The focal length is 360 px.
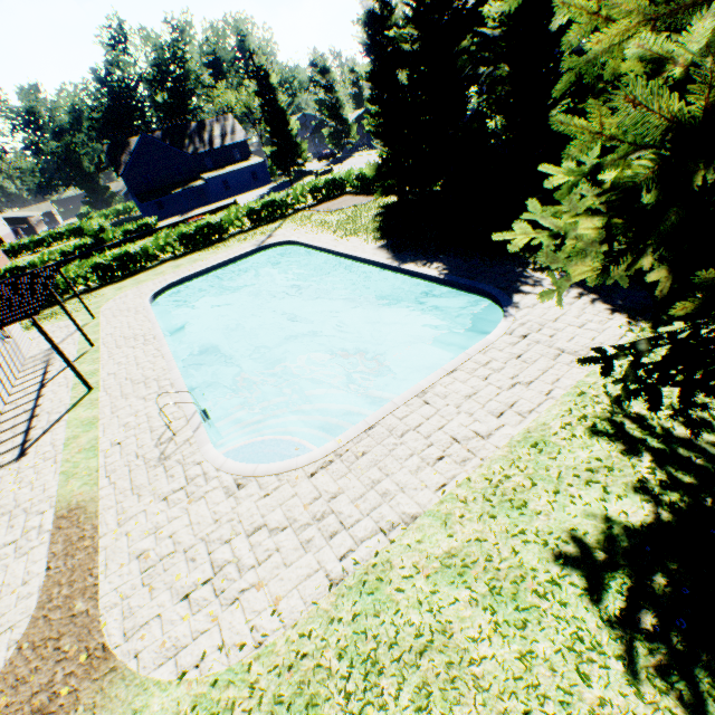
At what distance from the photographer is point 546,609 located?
4688 mm

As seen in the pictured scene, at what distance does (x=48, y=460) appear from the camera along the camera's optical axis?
1006 cm

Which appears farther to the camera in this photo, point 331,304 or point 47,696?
point 331,304

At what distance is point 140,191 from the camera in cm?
5541

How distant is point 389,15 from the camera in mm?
19922

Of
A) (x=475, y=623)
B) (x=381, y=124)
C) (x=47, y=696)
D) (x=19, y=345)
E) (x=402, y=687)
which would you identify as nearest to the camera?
(x=402, y=687)

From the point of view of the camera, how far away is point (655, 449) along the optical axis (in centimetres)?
608

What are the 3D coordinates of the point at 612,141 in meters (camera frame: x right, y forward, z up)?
(3.18, 4.45, 2.69)

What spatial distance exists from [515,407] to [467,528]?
297 centimetres

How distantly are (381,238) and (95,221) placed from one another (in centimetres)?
4278

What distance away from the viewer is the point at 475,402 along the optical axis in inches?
315

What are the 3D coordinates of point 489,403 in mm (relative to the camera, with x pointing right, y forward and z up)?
(2913, 7867, -1020)

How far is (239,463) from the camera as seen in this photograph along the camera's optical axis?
8.15 metres

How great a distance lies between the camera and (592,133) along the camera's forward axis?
4453mm

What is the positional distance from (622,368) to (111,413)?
14150 mm

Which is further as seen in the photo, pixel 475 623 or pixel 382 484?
pixel 382 484

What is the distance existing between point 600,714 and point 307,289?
22.6 metres

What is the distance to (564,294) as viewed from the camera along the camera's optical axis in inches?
424

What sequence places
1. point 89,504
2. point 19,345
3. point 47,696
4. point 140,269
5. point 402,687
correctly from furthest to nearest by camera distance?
1. point 140,269
2. point 19,345
3. point 89,504
4. point 47,696
5. point 402,687

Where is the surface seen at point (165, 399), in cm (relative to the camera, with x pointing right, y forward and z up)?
(-604, 1127, -132)

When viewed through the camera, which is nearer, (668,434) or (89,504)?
(668,434)

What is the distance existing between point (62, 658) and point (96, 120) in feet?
270

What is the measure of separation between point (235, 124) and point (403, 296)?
2474 inches
